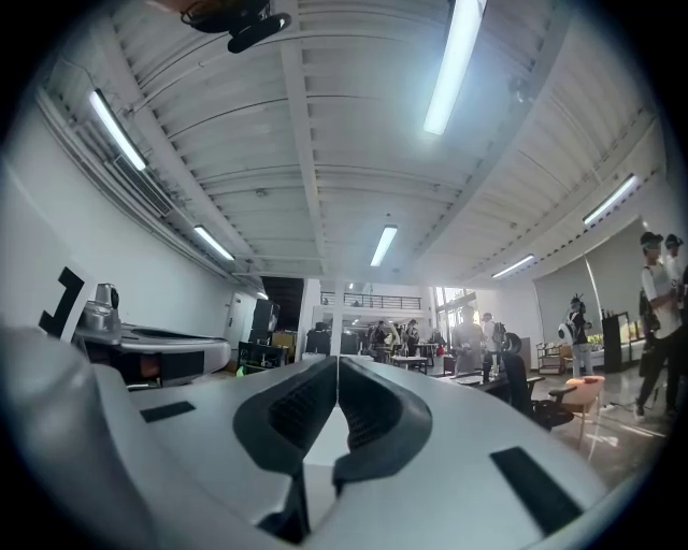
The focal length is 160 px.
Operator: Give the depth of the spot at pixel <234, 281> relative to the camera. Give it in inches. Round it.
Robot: Roughly 177 in.
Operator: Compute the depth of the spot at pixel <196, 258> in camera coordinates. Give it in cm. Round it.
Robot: Roughly 293 cm from the viewpoint.
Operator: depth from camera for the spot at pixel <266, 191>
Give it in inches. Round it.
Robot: 73 in, roughly.
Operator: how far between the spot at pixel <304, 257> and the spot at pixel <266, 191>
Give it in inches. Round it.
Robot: My estimate is 63 in.
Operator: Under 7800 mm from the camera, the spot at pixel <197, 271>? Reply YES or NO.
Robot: YES
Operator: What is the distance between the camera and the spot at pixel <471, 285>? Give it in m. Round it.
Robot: The spot at pixel <471, 285> sits about 3.88 m away.
